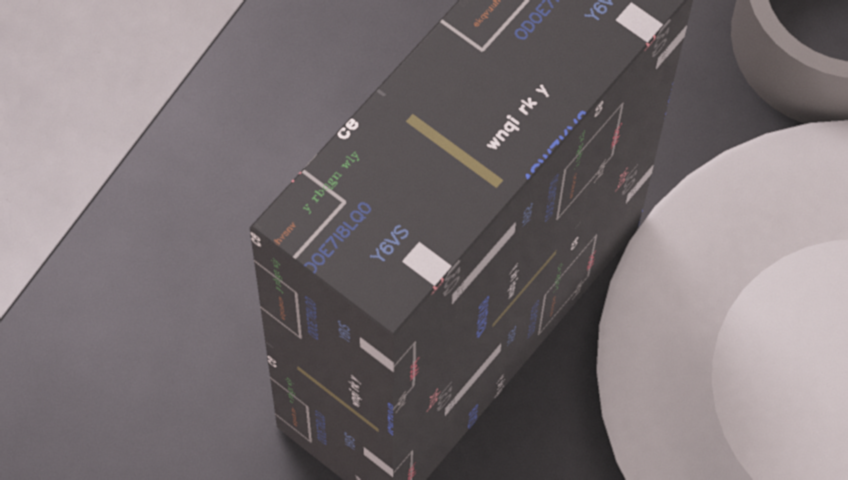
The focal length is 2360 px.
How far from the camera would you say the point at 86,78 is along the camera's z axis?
5.932 feet

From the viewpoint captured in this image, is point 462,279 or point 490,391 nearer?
point 462,279

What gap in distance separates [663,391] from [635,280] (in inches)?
1.87

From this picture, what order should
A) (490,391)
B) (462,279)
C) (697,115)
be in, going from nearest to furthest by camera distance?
1. (462,279)
2. (490,391)
3. (697,115)

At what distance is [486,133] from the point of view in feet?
2.57

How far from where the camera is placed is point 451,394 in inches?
34.87

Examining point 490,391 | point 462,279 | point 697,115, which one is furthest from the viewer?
point 697,115

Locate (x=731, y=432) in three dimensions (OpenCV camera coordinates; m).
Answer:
(0.124, 0.078, 0.954)

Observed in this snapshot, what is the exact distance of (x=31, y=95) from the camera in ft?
5.91

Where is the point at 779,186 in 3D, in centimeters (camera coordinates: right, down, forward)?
(14.9, -2.2, 98.8)

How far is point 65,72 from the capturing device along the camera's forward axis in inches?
71.25

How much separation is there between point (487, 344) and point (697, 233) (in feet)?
0.45

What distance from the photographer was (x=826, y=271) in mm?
982

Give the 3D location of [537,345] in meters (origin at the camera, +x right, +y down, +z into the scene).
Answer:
(0.047, 0.043, 0.967)

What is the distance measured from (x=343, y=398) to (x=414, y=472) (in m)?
0.08

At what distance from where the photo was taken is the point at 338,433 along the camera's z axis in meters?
0.90

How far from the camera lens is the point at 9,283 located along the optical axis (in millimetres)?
1740

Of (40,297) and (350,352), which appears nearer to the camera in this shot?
(350,352)

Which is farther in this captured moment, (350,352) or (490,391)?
(490,391)

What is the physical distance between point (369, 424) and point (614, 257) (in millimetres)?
176

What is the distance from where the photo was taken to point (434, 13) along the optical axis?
3.389 ft

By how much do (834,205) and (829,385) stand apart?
7.9 centimetres
